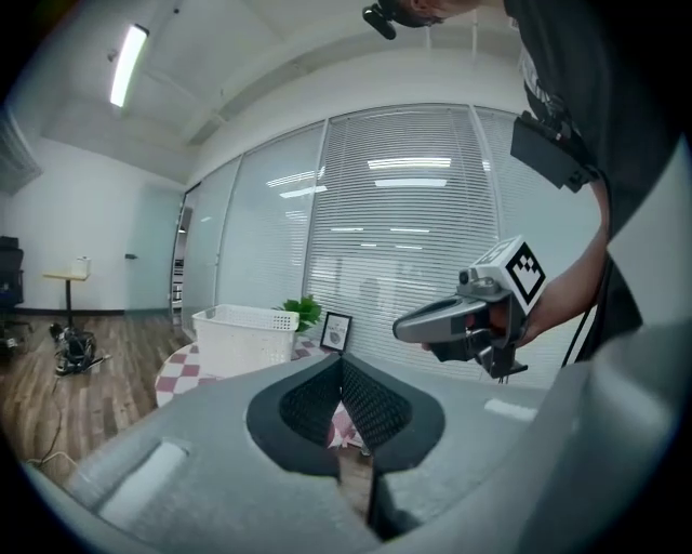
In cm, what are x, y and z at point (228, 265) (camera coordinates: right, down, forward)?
(-107.4, -7.9, 136.8)

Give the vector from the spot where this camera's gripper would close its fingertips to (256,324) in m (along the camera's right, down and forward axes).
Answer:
(-0.394, 0.173, 0.565)

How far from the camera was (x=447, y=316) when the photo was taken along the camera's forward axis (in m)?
0.150

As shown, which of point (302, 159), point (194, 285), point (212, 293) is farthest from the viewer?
point (194, 285)

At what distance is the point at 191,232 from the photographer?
182.9cm

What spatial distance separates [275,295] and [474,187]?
142.4 cm

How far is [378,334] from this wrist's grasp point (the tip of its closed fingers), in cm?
80.2

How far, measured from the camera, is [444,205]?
2.471 ft

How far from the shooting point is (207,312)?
19.60 inches

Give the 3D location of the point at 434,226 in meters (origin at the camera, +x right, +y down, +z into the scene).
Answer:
(0.479, -0.247, 0.771)

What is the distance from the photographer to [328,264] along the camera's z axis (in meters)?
0.978

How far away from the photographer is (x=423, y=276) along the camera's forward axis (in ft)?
2.555

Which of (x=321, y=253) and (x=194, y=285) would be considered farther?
(x=194, y=285)

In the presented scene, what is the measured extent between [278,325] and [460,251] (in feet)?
3.103

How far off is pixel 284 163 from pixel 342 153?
53.1 cm

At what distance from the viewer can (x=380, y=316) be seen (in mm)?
846

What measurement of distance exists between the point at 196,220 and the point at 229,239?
3.739 feet

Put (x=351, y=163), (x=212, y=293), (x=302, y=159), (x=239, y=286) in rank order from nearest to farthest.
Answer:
(x=351, y=163), (x=302, y=159), (x=239, y=286), (x=212, y=293)

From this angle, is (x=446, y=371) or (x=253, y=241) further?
(x=253, y=241)

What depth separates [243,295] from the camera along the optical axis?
1256 millimetres

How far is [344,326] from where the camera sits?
2.834 ft

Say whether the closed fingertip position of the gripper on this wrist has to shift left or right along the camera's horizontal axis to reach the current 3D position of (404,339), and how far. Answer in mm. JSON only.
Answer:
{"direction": "right", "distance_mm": 62}

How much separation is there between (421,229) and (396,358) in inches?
27.41

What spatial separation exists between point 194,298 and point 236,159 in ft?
5.961

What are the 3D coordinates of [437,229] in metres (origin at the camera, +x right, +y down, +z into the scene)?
(0.492, -0.229, 0.764)

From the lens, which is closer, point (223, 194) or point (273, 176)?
point (273, 176)

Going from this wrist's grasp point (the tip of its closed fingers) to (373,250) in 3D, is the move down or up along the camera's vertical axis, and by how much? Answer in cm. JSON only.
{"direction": "up", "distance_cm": 18.3}
